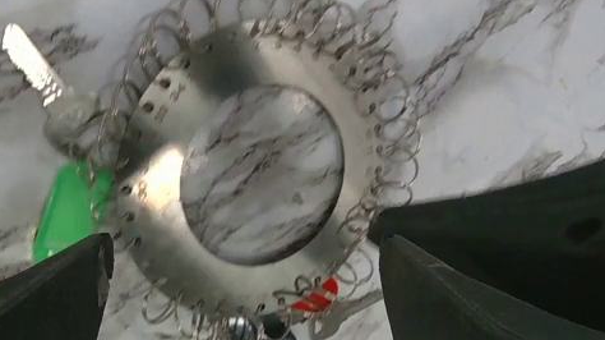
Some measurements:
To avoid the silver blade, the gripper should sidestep right.
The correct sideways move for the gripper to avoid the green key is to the right.
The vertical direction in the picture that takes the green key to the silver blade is up.
